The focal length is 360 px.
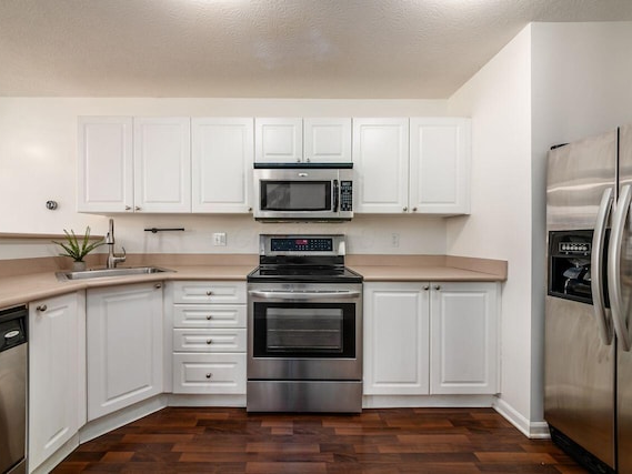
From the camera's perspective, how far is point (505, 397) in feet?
7.75

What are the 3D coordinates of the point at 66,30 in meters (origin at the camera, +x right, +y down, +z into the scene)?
(-1.47, -1.21, 2.09)

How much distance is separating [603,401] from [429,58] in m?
2.16

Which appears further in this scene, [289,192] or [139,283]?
[289,192]

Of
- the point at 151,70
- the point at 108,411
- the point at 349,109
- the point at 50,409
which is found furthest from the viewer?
the point at 349,109

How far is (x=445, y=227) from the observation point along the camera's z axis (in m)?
3.22

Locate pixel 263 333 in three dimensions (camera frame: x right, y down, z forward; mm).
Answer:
(-341, 627, 2354)

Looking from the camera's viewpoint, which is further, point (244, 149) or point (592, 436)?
point (244, 149)

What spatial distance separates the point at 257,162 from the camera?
2765mm

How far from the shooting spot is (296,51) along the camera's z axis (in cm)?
237

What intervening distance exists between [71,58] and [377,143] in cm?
221

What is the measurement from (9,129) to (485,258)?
4002 mm

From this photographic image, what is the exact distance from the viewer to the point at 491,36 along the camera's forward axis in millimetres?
2229

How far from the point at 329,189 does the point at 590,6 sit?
1.77m

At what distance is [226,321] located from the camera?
2404 millimetres

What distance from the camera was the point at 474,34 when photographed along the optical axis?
86.9 inches

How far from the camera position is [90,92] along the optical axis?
298 cm

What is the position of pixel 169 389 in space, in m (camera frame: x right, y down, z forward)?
(-0.96, 1.00, 2.36)

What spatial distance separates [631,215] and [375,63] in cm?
174

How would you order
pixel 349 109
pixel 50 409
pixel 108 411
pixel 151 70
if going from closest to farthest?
pixel 50 409
pixel 108 411
pixel 151 70
pixel 349 109

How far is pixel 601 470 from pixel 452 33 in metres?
2.36

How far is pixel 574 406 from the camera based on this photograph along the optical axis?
183 cm
